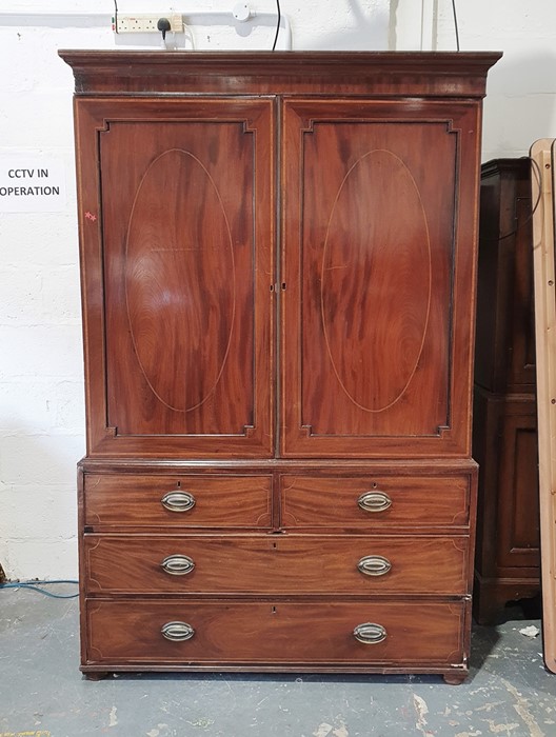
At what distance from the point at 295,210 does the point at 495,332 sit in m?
0.89

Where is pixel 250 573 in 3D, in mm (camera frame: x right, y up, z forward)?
(-89, -653, 2076)

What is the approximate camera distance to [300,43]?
245cm

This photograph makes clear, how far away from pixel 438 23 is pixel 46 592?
8.94ft

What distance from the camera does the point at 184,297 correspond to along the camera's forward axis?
200cm

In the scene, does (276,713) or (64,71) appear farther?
(64,71)

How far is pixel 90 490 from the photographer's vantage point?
2.06 metres

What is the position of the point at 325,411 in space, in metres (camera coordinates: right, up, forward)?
(0.15, -0.13, 2.04)

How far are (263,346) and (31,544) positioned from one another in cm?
145

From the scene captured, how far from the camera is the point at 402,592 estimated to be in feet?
6.82

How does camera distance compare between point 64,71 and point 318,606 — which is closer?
point 318,606

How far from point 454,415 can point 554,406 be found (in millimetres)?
400

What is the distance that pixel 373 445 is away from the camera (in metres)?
2.05

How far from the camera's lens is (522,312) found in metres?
2.33

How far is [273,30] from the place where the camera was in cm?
244

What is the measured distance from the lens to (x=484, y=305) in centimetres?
241

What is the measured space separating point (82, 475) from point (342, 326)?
94cm

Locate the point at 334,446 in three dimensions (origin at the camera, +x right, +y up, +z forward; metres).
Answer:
(0.18, -0.25, 2.05)

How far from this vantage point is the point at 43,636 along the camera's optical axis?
7.67ft

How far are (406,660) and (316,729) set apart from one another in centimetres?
39
